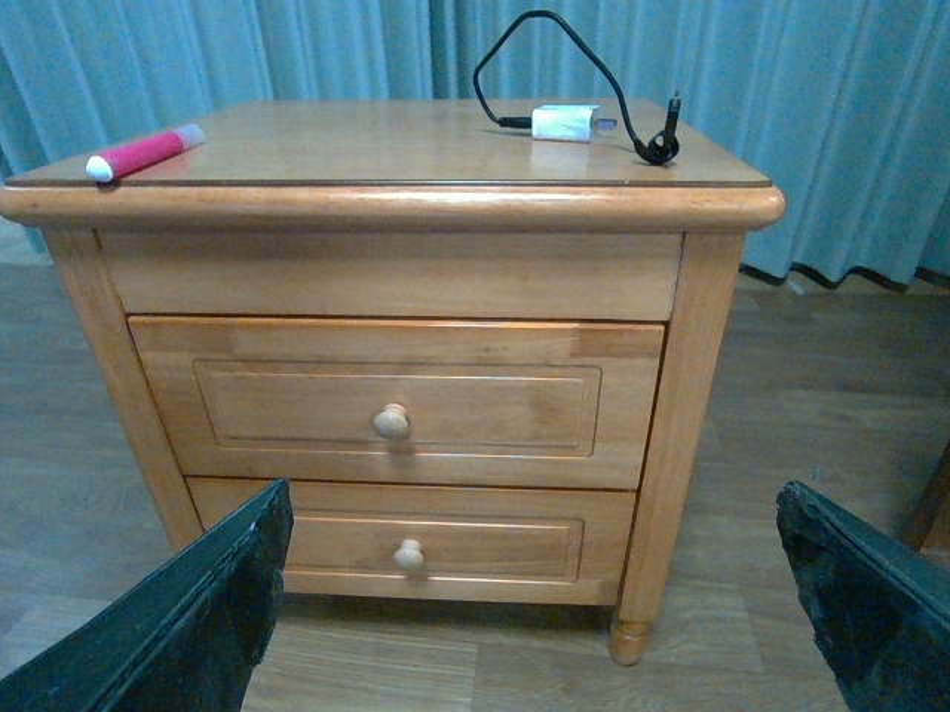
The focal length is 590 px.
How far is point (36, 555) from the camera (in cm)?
73.3
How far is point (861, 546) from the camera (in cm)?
8.1
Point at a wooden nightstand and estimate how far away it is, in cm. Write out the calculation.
Pixel: (440, 319)
Edge pixels: (57, 263), (704, 406)
Span in pixels = √((704 - 57)² + (406 - 263)²) = 663 px
Actual span ≈ 45.1 cm
Depth = focal length · actual span / span in pixels = 590 · 45.1 / 663 = 40.1 cm
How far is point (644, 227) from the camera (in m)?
0.345
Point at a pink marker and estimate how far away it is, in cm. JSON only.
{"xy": [113, 163], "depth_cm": 36.1}
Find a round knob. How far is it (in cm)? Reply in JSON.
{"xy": [391, 423], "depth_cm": 41.5}
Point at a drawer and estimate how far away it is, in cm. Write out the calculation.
Pixel: (523, 404)
Edge pixels: (153, 394), (650, 407)
Span in pixels = √((650 - 153)² + (407 - 394)²) = 497 px
Actual span ≈ 36.5 cm
Depth = focal length · actual span / span in pixels = 590 · 36.5 / 497 = 43.3 cm
